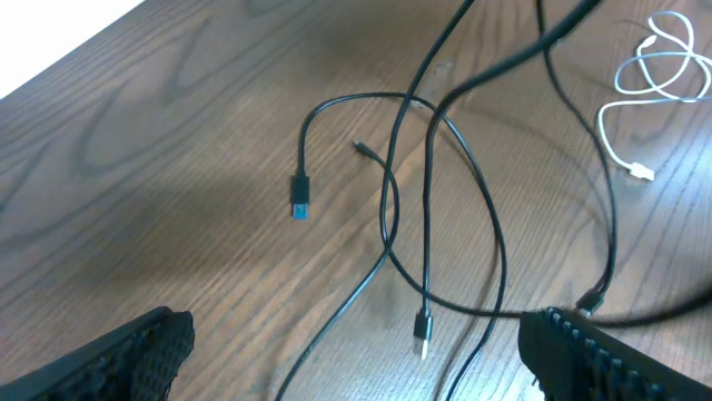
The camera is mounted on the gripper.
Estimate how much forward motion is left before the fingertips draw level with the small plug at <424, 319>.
0.167 m.
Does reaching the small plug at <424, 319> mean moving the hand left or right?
Right.
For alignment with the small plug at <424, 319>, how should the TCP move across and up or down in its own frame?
0.058 m right, 0.159 m down.
